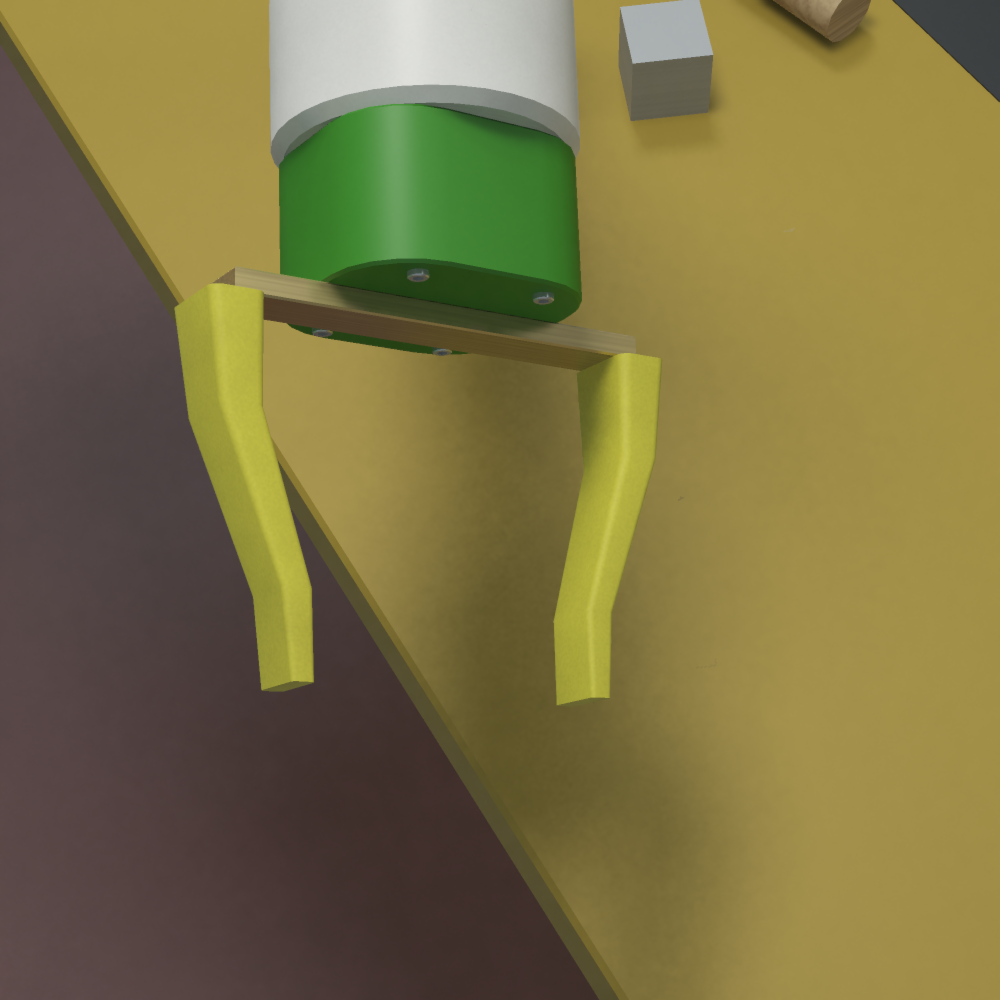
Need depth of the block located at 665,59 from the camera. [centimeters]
73.8 centimeters
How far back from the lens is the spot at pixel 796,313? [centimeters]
71.0 centimeters
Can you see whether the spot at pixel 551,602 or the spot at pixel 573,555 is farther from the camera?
the spot at pixel 551,602
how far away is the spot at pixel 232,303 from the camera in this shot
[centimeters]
43.5 centimeters
